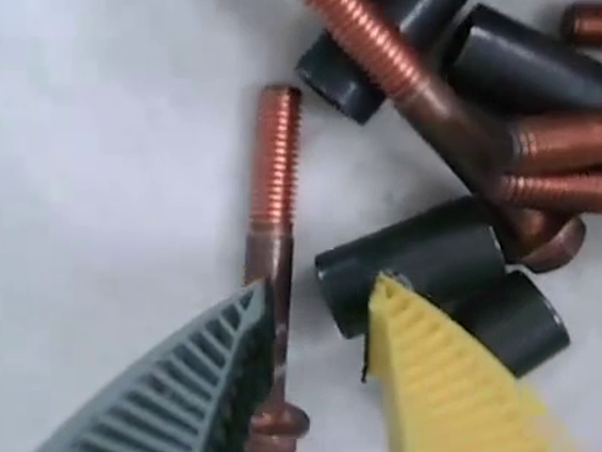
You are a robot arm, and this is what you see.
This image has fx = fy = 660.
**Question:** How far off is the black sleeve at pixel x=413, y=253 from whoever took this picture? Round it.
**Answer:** 14cm

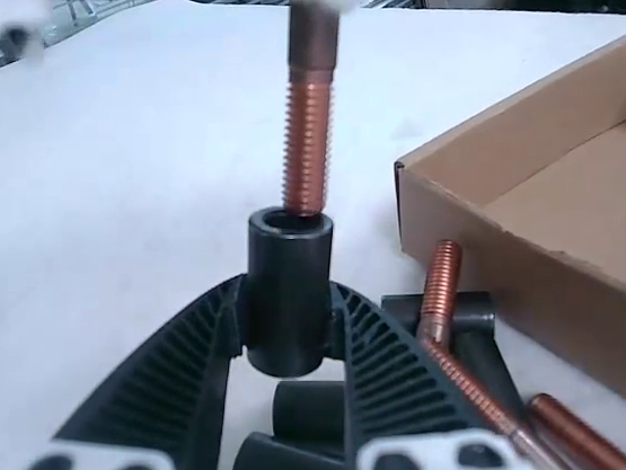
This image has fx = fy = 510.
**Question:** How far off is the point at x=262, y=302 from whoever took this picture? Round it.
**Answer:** 12cm

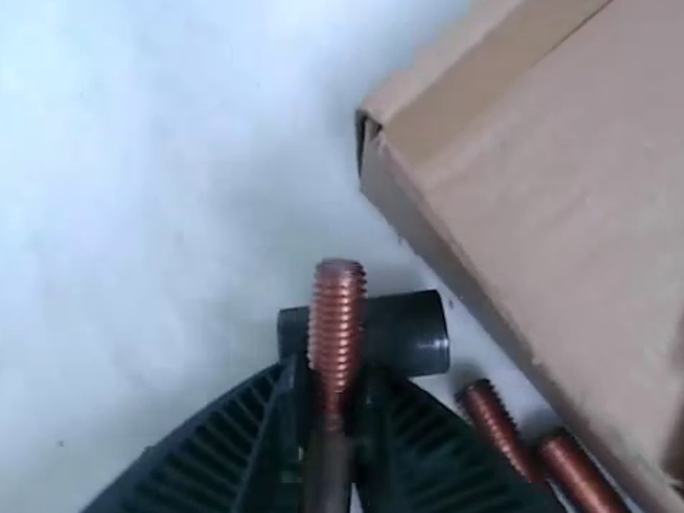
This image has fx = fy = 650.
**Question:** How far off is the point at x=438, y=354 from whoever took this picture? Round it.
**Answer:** 14cm

